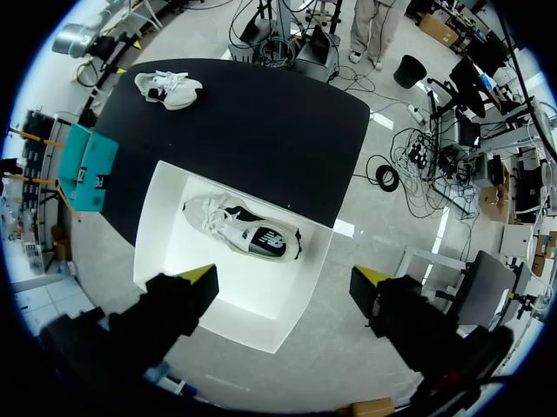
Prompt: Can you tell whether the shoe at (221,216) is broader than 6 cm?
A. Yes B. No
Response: A. Yes

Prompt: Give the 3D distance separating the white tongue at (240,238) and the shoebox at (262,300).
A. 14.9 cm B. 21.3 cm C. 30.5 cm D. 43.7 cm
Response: B. 21.3 cm

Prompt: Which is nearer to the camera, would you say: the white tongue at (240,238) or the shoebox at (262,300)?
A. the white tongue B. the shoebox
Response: A. the white tongue

